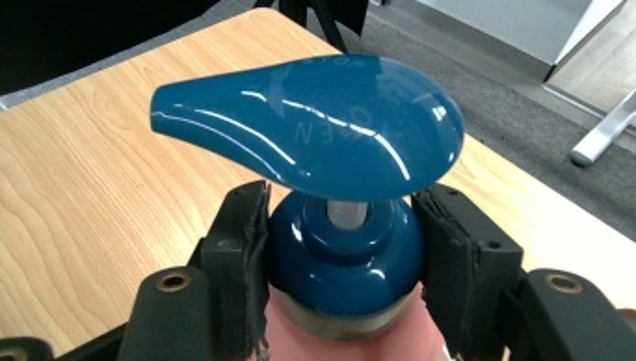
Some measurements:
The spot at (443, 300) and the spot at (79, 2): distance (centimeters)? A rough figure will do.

About 139 cm, straight-line.

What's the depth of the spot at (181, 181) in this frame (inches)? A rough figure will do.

The camera is 15 in from the spot at (181, 181).

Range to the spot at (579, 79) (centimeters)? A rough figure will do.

About 153 cm.

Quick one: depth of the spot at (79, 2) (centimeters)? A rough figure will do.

Approximately 114 cm.

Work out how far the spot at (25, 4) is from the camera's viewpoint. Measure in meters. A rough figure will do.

1.05 m.

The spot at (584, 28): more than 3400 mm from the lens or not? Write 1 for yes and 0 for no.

0

